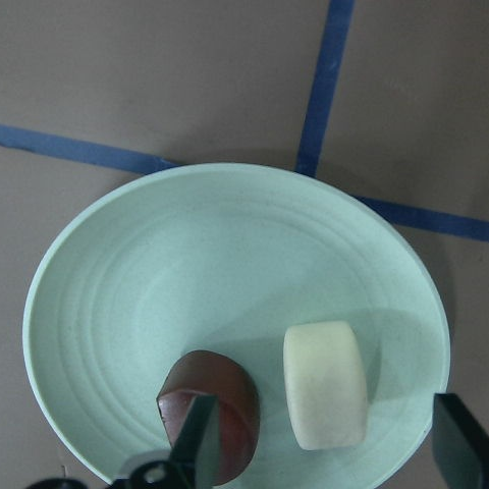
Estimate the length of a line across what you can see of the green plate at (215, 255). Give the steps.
Physical span ≈ 19.1 cm
Opposite edges: (23, 326), (446, 326)
Span in the image = 446 - 23 = 423 px
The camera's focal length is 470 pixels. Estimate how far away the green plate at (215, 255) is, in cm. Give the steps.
Depth = focal length × physical span / span in the image = 470 × 19.1 / 423 = 21.2 cm
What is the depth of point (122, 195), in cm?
19.0
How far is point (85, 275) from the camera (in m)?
0.222
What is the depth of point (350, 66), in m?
0.197
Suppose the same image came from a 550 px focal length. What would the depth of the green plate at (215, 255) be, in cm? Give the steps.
Depth = focal length × physical span / span in the image = 550 × 19.1 / 423 = 24.8 cm
